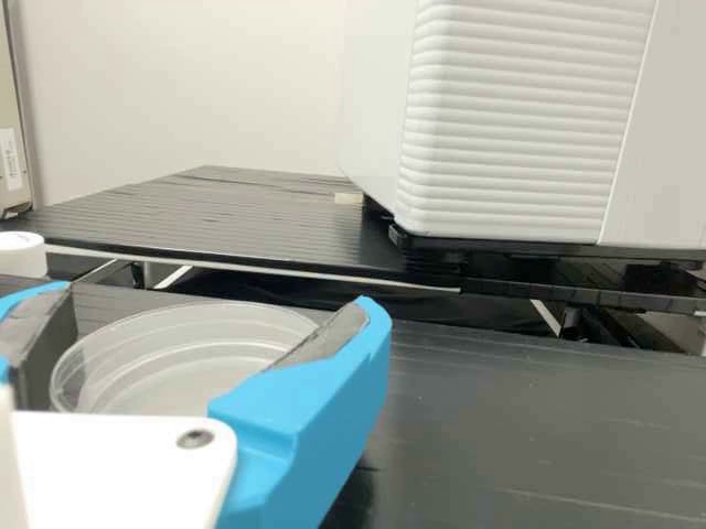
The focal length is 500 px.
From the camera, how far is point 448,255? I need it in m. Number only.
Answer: 0.405
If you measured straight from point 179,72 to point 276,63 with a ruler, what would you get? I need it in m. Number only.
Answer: 0.218
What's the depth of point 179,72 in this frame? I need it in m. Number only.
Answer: 1.083
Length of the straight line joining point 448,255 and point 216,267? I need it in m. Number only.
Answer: 0.197
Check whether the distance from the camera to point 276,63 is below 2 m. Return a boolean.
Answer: true
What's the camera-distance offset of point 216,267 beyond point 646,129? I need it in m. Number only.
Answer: 0.133
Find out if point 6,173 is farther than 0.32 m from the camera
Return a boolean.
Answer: true
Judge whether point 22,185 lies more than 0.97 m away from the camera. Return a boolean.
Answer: false
